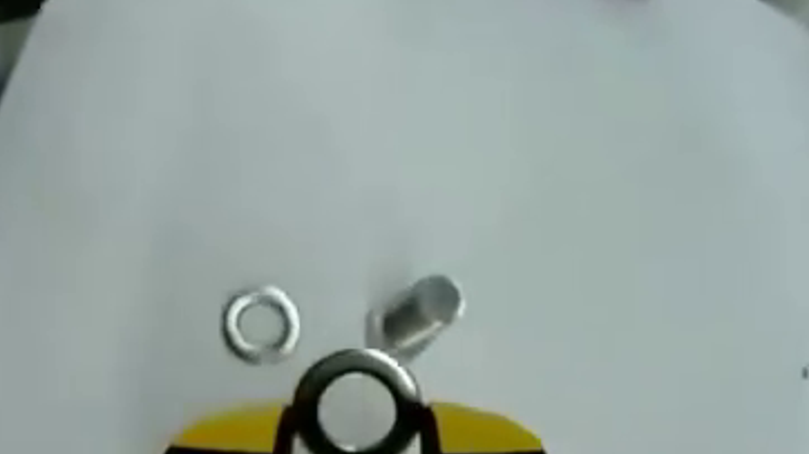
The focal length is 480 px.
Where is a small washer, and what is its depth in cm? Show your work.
Pixel: (269, 298)
Endpoints: (262, 287), (262, 363)
Apparent span = 363 - 287 = 76 px
Physical span: about 3.5 cm
Depth = focal length * physical span / apparent span = 480 * 3.5 / 76 = 22.1 cm
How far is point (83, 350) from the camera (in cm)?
19.1
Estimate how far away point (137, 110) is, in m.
0.246
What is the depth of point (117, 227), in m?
0.218
